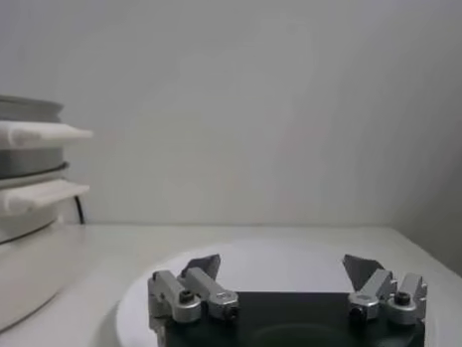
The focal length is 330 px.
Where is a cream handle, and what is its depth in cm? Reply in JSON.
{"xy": [11, 135], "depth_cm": 27.9}
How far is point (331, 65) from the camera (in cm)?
61.1
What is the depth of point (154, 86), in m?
0.614
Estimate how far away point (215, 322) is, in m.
0.140
